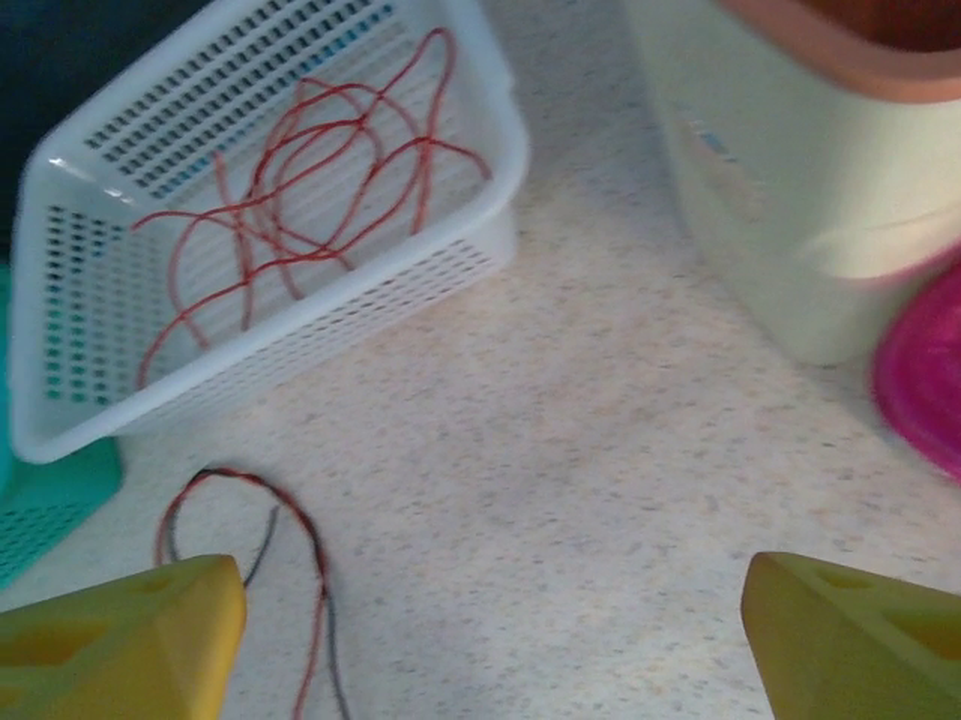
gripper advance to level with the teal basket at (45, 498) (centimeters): 24.2
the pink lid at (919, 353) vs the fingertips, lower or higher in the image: higher
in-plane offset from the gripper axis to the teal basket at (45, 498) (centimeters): 29.7 left; 18.1 down
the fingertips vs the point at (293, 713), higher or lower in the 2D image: higher
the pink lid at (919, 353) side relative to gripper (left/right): right
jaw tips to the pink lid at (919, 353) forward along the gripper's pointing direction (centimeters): 9.0
